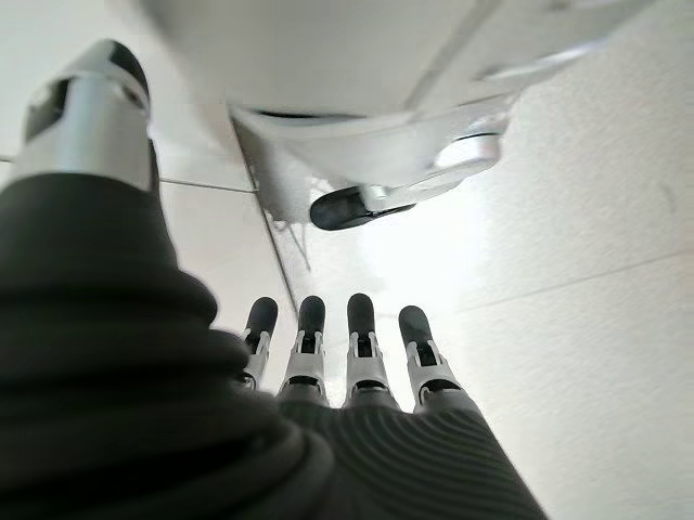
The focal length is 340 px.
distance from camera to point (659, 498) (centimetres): 61
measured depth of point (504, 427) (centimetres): 63
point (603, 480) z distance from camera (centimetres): 62
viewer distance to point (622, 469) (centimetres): 62
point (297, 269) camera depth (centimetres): 64
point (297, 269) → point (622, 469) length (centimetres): 68
